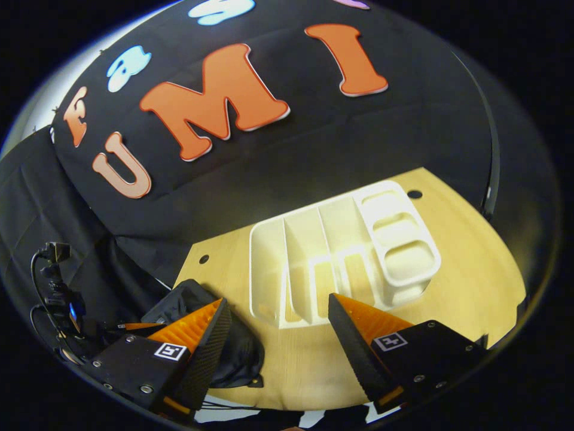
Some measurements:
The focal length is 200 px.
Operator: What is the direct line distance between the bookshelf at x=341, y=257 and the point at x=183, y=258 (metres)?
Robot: 0.871 m
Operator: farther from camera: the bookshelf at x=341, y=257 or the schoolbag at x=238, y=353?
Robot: the bookshelf
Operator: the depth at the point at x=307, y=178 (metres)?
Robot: 0.629 m
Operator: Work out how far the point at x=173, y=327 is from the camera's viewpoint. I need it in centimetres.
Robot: 8.6 cm
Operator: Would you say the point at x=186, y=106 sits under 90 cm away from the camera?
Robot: yep
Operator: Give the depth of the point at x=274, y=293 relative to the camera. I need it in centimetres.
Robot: 43.4 cm
